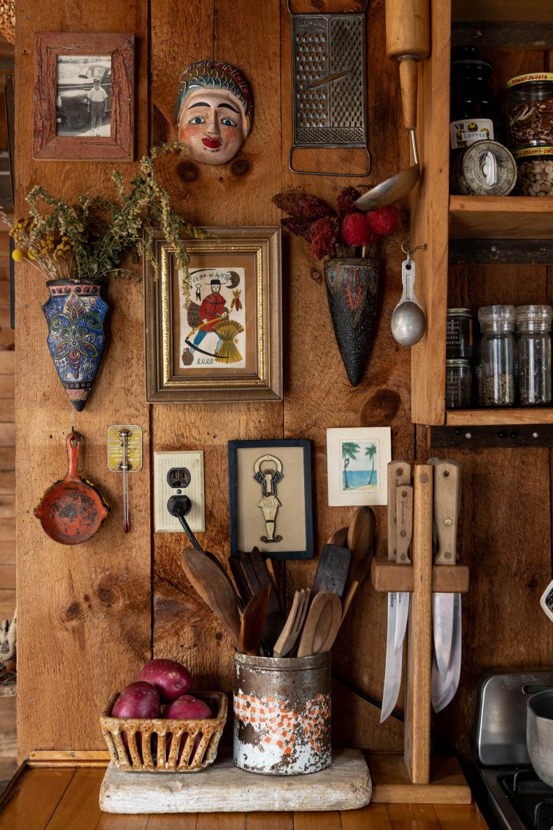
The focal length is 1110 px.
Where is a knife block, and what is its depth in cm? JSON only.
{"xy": [419, 638], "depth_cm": 149.3}
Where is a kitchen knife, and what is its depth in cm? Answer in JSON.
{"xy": [393, 655], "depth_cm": 153.3}
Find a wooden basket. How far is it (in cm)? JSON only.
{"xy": [163, 733], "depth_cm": 145.6}
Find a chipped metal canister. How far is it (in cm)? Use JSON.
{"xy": [282, 714], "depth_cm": 146.7}
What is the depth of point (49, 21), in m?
1.607
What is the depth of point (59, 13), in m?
1.607
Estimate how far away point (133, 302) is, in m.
1.609
